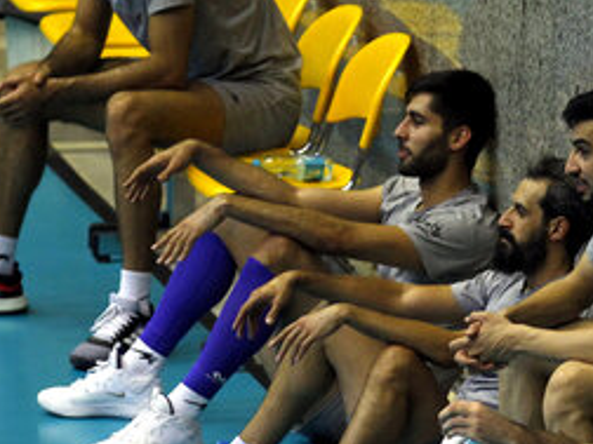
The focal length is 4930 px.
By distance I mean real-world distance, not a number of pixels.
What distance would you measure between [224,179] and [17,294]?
2929 millimetres

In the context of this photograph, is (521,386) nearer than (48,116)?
Yes

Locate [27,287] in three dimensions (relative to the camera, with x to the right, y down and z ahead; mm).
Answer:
(-1010, 247, 18511)

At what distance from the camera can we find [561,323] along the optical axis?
12758mm

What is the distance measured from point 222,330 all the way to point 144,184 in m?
0.69

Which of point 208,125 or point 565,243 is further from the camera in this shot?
point 208,125

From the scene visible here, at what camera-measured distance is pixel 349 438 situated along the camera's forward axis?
13.1 meters

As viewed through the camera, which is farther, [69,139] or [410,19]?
[69,139]

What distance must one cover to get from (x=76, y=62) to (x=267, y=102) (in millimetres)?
692

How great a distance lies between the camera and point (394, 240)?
1400 cm

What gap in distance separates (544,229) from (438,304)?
0.78m

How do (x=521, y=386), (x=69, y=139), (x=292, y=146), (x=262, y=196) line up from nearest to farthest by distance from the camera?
1. (x=521, y=386)
2. (x=262, y=196)
3. (x=292, y=146)
4. (x=69, y=139)

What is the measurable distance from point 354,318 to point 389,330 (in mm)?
109

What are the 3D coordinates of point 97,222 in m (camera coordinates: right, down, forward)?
(-0.80, 0.00, 19.78)

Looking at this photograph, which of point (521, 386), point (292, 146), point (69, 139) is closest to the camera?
point (521, 386)

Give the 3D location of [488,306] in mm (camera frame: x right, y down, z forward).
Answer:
(525, 232, 13505)

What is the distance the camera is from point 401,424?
42.7 feet

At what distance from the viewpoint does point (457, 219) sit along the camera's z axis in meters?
14.0

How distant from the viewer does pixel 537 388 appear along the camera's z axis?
1268 cm

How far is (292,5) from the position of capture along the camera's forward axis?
19071mm

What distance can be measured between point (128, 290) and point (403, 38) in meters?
1.44

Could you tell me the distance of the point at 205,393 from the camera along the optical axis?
1468cm

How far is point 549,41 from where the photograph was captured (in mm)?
14819
